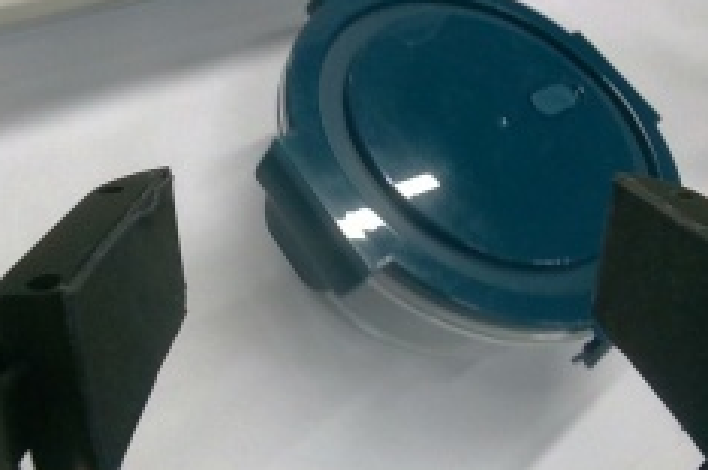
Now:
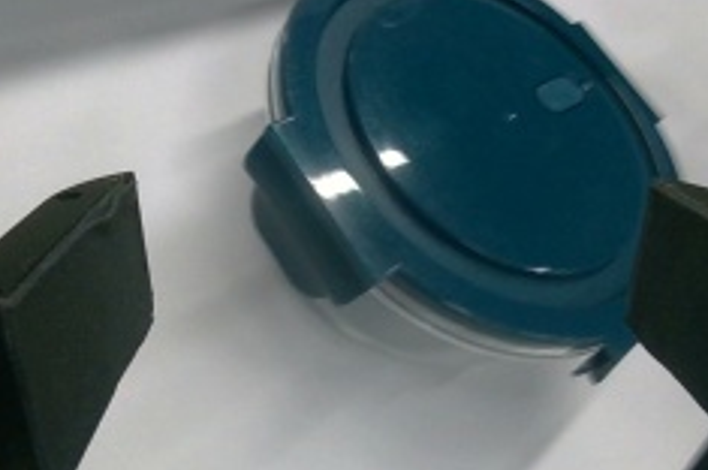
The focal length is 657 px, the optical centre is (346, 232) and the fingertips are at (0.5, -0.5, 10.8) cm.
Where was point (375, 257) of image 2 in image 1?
[370, 252]
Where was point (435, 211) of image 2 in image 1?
[428, 210]
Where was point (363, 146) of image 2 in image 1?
[361, 154]
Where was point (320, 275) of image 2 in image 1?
[322, 270]
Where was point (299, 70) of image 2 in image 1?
[303, 90]
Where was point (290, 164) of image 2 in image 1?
[294, 171]
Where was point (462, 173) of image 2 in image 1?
[455, 175]
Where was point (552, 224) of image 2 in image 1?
[544, 219]
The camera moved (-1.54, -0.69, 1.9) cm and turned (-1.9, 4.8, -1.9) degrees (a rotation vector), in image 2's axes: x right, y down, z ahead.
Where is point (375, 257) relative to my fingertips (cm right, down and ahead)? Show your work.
In image 1: (370, 252)
Lens distortion: small
With the camera's turn undone = (370, 252) rotated by (1.9, -4.8, 1.9) degrees = (315, 230)
Disparity in x = 315 - 375 = -60 px
Pixels from centre = 315 - 346 = -31 px
Depth = (focal length * move right - pixels from centre * move ahead) / disparity = (657 * (-1.54) - (-31) * 1.9) / (-60) = (-1011.78 - (-58.9)) / (-60) = -952.88 / (-60) = 15.9 cm
Right of the camera = (x - centre x) * depth / focal length = (375 - 346) * 15.9 / 657 = 0.7 cm
Down from the camera = (y - centre y) * depth / focal length = (257 - 232) * 15.9 / 657 = 0.6 cm
Offset = (right, down, depth) - fingertips = (0.7, 0.6, 15.9) - (0.5, -0.5, 10.8) = (0.2, 1.1, 5.1) cm
Between the fingers? no
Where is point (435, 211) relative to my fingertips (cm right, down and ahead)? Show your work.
In image 1: (428, 210)
Lens distortion: small
With the camera's turn undone = (428, 210) rotated by (1.9, -4.8, 1.9) degrees = (374, 190)
Disparity in x = 374 - 435 = -61 px
Pixels from centre = 374 - 346 = 28 px
Depth = (focal length * move right - pixels from centre * move ahead) / disparity = (657 * (-1.54) - 28 * 1.9) / (-61) = (-1011.78 - 53.2) / (-61) = -1064.98 / (-61) = 17.5 cm
Right of the camera = (x - centre x) * depth / focal length = (435 - 346) * 17.5 / 657 = 2.4 cm
Down from the camera = (y - centre y) * depth / focal length = (211 - 232) * 17.5 / 657 = -0.6 cm
Offset = (right, down, depth) - fingertips = (2.4, -0.6, 17.5) - (0.5, -0.5, 10.8) = (1.9, -0.1, 6.7) cm
Between the fingers? no
